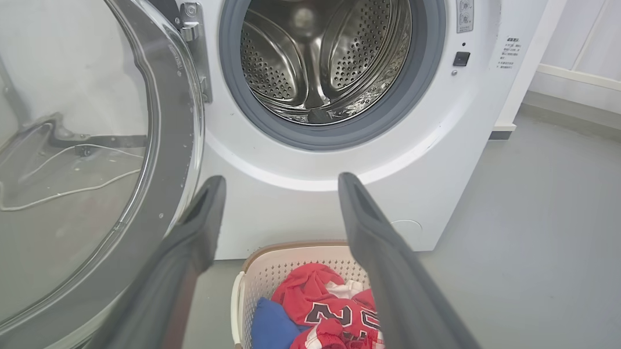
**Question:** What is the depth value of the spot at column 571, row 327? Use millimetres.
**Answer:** 617 mm.

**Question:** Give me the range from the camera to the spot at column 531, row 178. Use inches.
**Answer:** 41.7 in.

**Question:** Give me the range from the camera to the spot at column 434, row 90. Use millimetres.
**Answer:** 487 mm.

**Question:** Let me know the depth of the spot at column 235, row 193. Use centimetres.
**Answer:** 54.2 cm.

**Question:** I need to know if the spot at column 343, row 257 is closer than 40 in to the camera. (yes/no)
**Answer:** Yes.

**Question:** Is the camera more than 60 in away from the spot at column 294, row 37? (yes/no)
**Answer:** No.

